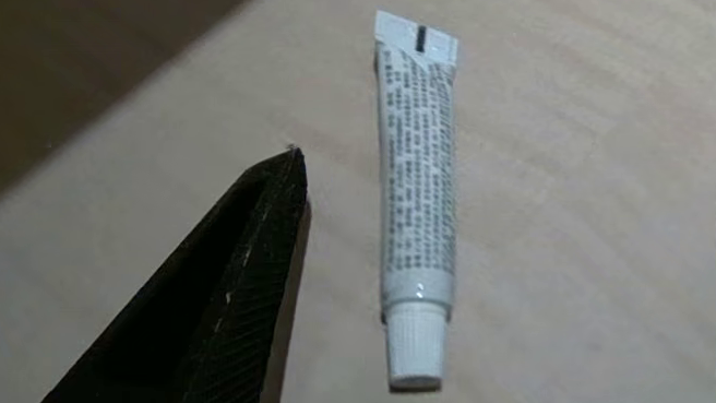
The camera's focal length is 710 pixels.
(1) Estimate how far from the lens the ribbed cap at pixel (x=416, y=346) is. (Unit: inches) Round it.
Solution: 5
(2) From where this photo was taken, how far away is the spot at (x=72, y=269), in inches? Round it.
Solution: 5
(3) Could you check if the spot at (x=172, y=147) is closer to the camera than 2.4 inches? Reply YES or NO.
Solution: NO.
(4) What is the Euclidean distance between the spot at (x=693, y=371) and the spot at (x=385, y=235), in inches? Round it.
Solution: 2
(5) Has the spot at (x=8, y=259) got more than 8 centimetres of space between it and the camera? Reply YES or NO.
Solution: YES.
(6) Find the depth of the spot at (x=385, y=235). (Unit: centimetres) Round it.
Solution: 13
